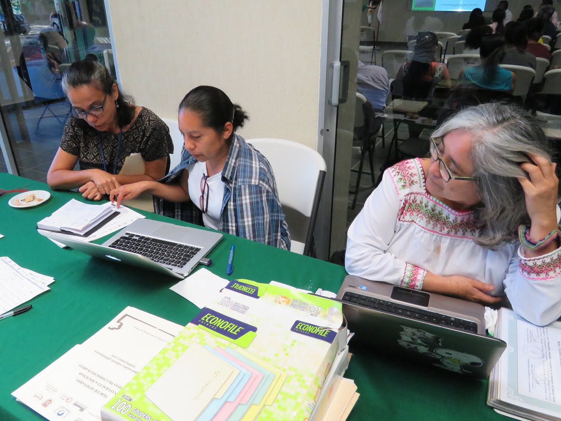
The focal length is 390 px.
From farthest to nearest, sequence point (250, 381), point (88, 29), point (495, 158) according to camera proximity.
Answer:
point (88, 29) → point (495, 158) → point (250, 381)

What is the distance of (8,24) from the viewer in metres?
3.15

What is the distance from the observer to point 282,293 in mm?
890

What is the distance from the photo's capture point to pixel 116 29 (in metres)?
2.64

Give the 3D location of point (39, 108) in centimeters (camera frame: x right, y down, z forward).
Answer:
(-225, -95, 358)

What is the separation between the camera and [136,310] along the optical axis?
1066 millimetres

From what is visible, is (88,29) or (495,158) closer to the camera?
(495,158)

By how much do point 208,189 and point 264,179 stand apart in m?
0.27

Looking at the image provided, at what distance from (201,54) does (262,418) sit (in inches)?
90.0

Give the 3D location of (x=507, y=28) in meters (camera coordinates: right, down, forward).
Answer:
(1.05, -0.84, 1.82)

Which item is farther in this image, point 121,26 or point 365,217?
point 121,26

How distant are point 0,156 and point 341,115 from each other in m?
3.48

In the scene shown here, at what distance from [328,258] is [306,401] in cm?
207

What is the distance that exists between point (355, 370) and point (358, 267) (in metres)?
0.40

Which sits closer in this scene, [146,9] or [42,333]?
[42,333]

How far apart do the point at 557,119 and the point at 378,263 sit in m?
1.43

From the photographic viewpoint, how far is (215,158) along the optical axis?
161cm

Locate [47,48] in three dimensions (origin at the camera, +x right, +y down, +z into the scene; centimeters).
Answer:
(-193, -134, 317)

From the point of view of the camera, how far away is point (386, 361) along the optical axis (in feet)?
3.07

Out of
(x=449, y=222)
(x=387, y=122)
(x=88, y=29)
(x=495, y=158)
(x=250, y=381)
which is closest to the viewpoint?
(x=250, y=381)

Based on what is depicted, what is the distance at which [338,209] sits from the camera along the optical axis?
260 centimetres

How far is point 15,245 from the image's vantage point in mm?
1383

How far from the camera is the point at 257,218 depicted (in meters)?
1.52
